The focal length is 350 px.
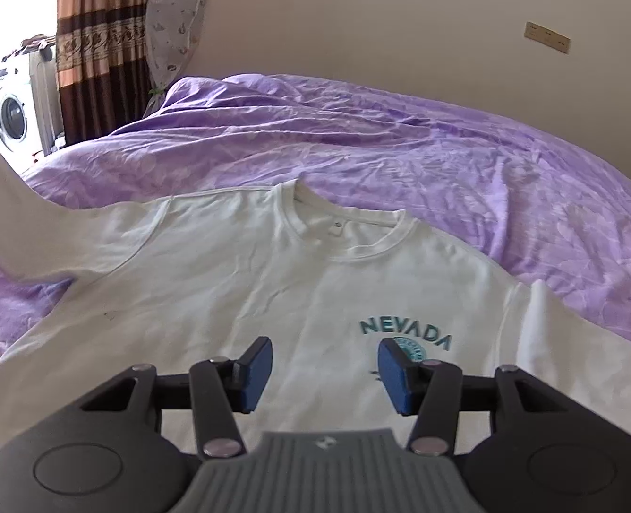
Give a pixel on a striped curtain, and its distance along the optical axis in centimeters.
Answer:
[96, 38], 113.7 centimeters

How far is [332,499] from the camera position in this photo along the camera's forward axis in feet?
0.143

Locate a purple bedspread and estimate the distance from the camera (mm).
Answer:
(473, 170), 656 mm

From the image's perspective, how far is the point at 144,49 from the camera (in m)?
1.511

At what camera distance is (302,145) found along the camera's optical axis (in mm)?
639

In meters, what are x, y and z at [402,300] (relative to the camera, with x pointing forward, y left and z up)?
(0.380, -0.095, -0.049)

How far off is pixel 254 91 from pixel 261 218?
0.523 m

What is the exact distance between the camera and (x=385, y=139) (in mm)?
739

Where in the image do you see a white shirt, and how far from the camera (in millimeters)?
(247, 284), 376 millimeters

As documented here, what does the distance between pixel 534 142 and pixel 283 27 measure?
4.566 feet

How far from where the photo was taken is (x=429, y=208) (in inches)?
20.25

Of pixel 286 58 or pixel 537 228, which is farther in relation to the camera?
pixel 286 58

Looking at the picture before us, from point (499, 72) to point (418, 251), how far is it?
1.534m

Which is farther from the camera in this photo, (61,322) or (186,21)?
(186,21)

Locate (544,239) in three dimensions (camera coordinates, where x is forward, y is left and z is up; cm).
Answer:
(46.4, -35.1, 2.7)

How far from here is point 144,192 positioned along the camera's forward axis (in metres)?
0.493

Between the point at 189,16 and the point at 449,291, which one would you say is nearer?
the point at 449,291

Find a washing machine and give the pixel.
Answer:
(11,109)

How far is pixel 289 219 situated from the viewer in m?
0.459

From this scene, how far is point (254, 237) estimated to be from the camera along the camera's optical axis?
0.428m

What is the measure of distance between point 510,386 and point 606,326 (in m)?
0.407
